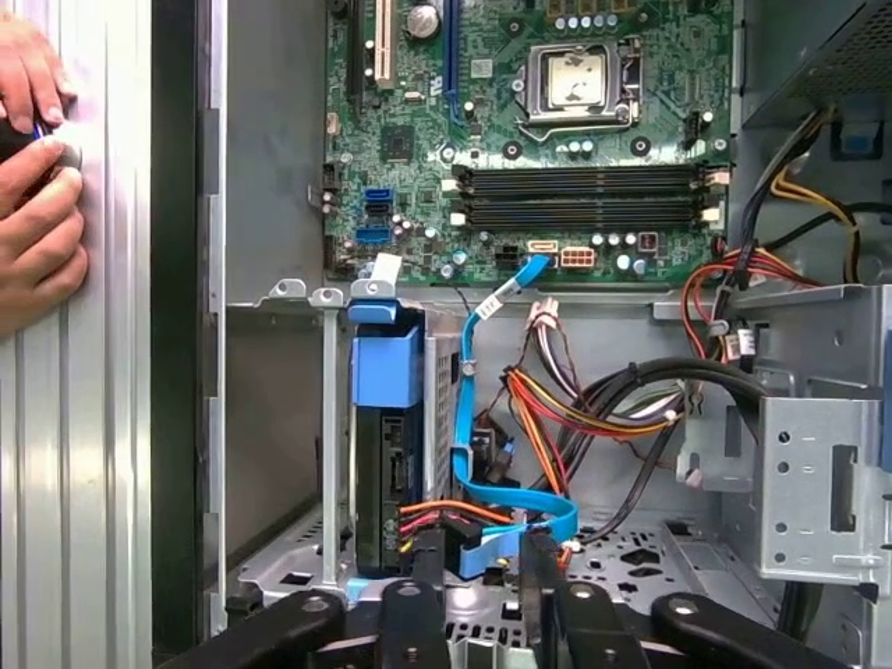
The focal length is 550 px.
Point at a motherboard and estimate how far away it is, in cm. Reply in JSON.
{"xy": [499, 131], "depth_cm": 33.9}
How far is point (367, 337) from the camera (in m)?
0.209
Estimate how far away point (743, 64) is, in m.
0.322
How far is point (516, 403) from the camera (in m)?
0.296
